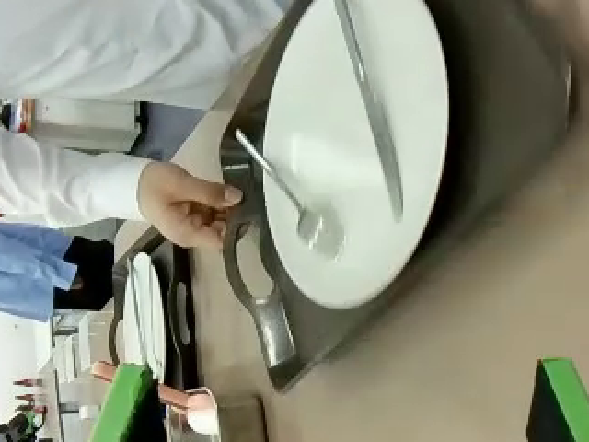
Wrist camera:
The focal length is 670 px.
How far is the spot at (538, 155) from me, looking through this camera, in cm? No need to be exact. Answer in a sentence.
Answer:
The spot at (538, 155) lies at roughly 34 centimetres from the camera.
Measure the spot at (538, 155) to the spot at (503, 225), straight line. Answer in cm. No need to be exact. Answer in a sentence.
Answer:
The distance separating the spot at (538, 155) and the spot at (503, 225) is roughly 6 centimetres.
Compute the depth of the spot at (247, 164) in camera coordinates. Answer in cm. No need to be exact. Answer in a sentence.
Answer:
The spot at (247, 164) lies at roughly 68 centimetres from the camera.
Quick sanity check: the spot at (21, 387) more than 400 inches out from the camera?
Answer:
no
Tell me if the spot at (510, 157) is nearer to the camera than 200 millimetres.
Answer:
no
